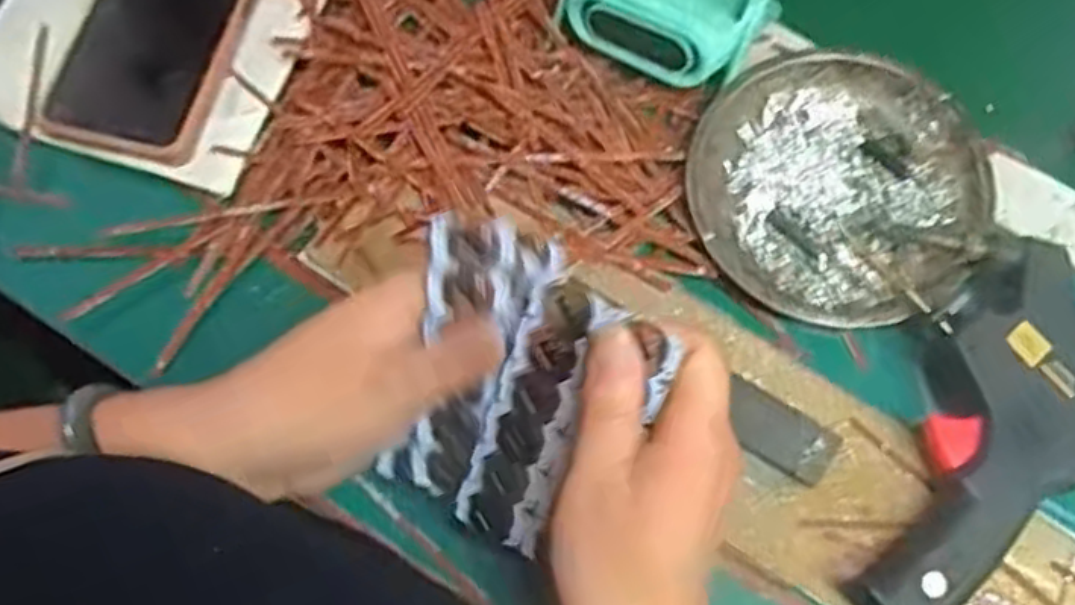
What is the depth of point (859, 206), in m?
0.448
